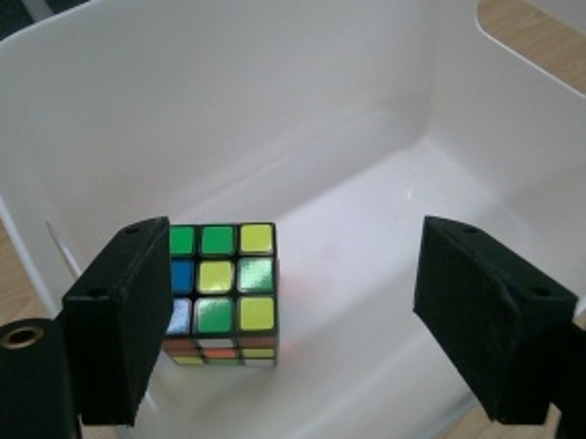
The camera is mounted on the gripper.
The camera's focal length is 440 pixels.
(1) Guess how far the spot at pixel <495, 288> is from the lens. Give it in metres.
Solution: 0.077 m
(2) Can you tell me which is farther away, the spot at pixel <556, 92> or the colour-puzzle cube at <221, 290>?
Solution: the spot at pixel <556, 92>
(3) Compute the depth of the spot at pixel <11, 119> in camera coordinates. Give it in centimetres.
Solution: 15.7 cm
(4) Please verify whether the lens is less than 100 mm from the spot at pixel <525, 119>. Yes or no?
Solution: no
